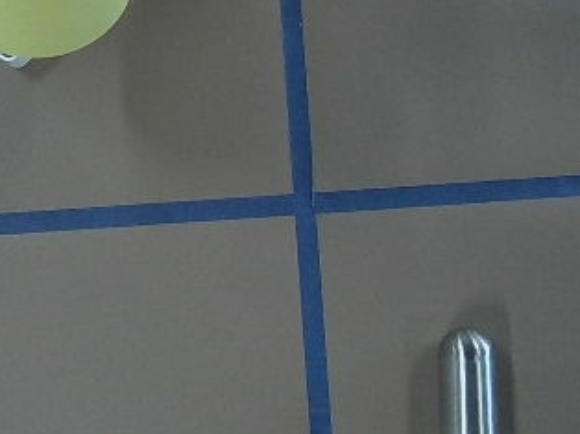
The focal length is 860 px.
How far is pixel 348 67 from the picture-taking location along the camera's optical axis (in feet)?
1.303

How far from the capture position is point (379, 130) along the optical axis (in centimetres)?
39.6

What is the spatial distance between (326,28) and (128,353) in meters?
0.174

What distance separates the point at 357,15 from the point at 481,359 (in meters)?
0.165

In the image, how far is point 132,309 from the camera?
0.388 m

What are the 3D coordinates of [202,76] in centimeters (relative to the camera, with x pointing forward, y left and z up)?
(39.5, 4.1, 6.5)

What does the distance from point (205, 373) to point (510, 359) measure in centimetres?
13.7

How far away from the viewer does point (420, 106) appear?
397 millimetres

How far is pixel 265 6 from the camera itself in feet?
1.306

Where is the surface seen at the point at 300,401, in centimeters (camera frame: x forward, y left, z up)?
(38.8, -0.4, -8.3)

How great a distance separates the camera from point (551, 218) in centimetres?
39.5

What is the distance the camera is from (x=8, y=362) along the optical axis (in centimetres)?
38.6

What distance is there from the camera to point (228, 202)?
392 mm

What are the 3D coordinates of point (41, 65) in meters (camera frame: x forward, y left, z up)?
(0.394, 0.115, 0.070)

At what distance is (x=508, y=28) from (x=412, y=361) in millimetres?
160

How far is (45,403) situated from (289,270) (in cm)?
12.4

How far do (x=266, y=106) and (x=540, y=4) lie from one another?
0.446ft

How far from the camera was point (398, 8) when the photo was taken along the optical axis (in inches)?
15.72
